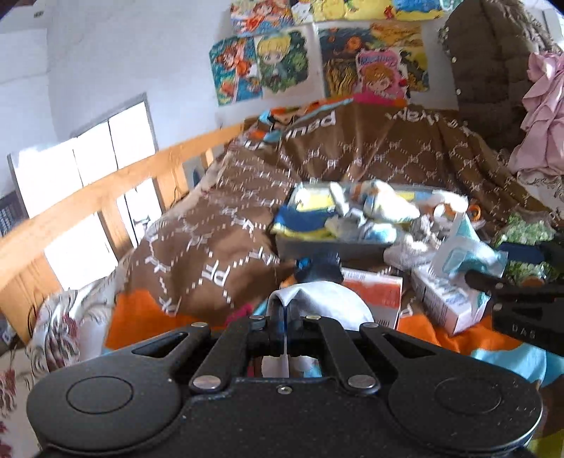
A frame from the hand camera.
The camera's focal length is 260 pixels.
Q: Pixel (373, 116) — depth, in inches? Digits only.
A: 29.2
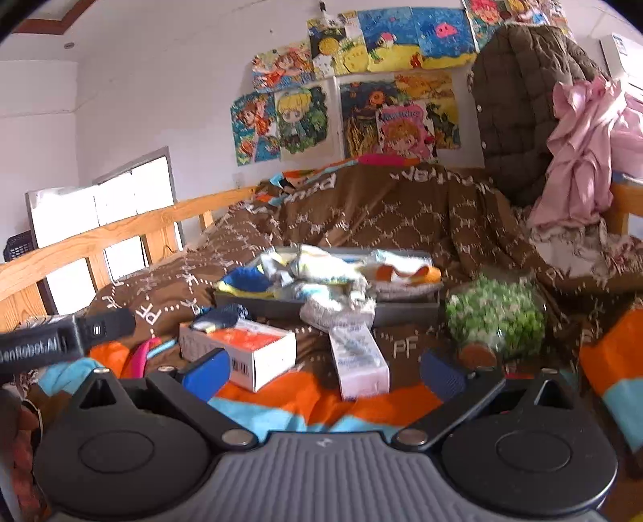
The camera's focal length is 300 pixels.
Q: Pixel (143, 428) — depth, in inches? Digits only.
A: 2.0
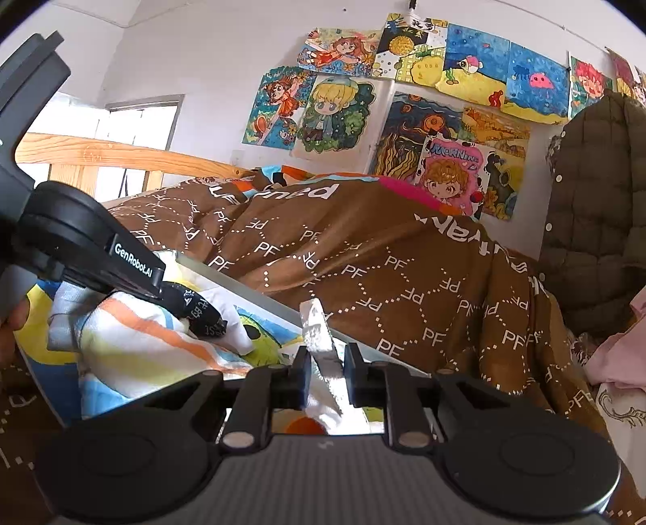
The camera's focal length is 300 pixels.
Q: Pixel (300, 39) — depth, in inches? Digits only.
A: 38.2
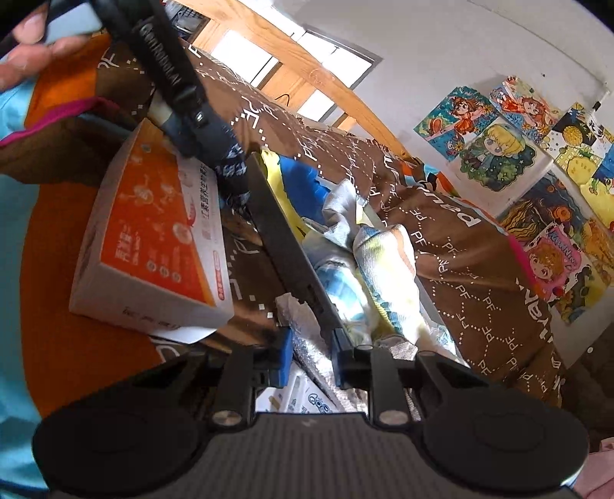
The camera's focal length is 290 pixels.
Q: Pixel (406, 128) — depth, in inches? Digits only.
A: 46.0
